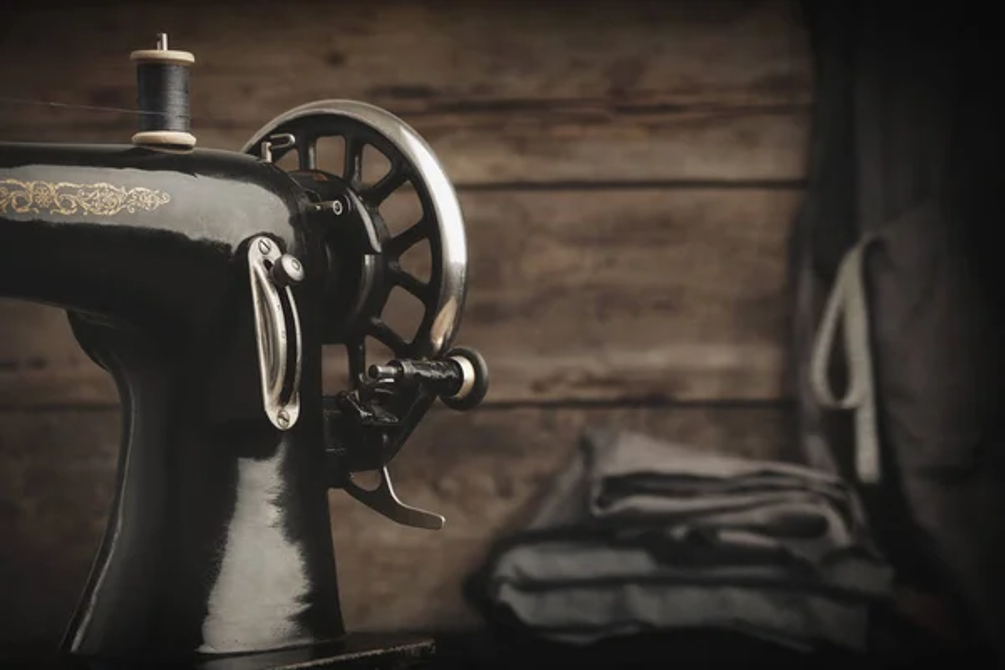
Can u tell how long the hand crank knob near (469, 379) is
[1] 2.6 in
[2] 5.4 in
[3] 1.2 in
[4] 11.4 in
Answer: [3]
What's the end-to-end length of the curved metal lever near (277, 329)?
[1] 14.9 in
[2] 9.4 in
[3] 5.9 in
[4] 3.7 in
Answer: [4]
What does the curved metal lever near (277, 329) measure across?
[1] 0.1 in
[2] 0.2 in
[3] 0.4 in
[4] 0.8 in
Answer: [4]
